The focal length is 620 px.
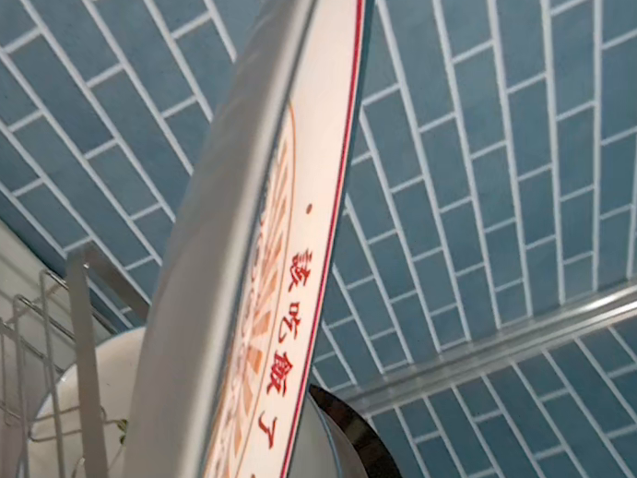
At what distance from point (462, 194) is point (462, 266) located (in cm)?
12.5

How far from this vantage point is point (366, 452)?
519 millimetres

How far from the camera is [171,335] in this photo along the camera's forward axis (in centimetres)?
7.0

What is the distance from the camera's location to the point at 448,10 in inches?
22.66

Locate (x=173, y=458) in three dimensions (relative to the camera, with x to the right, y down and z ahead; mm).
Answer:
(-16, 22, 66)

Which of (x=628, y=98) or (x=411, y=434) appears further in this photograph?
(x=411, y=434)

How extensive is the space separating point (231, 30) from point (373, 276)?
382 mm

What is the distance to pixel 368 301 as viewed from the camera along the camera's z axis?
84.2 cm

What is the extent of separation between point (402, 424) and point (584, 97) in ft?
1.558

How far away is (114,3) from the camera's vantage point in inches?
17.85

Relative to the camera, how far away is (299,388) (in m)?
0.212

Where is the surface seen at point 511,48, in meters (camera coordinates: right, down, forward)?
(0.160, -0.160, 0.629)

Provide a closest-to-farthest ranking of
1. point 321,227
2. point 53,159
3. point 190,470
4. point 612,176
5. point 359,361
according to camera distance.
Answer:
point 190,470, point 321,227, point 53,159, point 612,176, point 359,361

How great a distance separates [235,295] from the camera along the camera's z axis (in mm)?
70

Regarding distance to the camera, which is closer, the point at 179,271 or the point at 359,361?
the point at 179,271

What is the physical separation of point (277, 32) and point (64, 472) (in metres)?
0.397

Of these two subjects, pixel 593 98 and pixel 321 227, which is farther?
pixel 593 98

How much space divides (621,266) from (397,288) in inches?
11.62

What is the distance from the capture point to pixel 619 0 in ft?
2.074

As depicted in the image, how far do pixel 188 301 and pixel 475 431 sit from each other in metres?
0.926

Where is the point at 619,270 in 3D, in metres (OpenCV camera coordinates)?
(0.358, 0.033, 0.961)

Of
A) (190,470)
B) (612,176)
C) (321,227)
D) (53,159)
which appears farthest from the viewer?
(612,176)

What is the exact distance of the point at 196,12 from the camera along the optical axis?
1.595 feet
